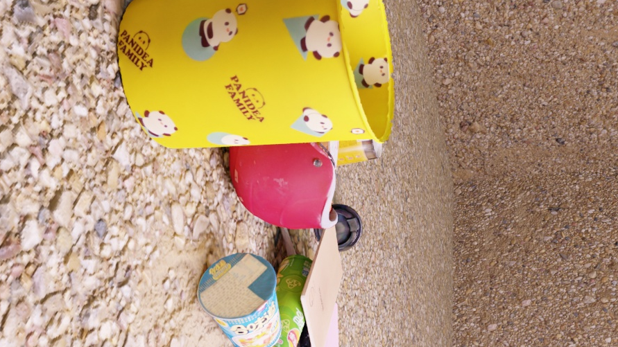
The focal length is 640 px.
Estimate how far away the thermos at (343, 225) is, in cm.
126.5
